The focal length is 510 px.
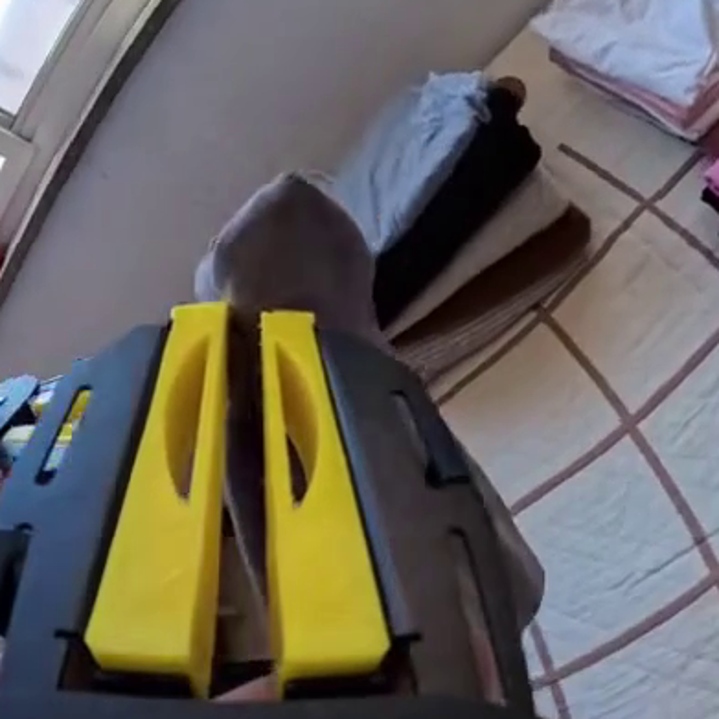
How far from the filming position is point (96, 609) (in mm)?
56

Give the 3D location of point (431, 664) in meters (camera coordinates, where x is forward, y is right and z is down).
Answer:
(0.060, 0.011, 0.039)

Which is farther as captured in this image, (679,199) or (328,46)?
(328,46)

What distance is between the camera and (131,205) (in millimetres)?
873

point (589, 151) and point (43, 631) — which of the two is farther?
point (589, 151)

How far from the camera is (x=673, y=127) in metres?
0.566

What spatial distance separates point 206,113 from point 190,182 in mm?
135

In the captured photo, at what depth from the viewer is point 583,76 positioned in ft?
2.253

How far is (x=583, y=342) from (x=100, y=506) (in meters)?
0.618

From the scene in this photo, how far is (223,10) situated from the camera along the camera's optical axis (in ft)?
2.310

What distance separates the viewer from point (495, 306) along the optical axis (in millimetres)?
653

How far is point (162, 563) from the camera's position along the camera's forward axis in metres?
0.063

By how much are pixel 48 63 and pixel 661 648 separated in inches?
53.49

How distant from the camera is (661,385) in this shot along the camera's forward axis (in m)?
0.521

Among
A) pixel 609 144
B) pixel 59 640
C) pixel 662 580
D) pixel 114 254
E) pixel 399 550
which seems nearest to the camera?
pixel 59 640

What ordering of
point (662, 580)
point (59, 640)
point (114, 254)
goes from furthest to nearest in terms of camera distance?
point (114, 254) → point (662, 580) → point (59, 640)

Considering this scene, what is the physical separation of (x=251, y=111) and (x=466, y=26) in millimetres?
421

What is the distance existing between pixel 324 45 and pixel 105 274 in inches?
24.05

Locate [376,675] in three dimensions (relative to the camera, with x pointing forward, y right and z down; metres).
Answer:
(0.061, 0.004, 0.041)

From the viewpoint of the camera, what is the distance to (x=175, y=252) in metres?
0.959

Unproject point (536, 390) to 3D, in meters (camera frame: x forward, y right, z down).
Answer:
(0.619, 0.216, 0.036)

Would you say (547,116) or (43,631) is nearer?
(43,631)

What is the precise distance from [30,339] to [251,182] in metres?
0.624
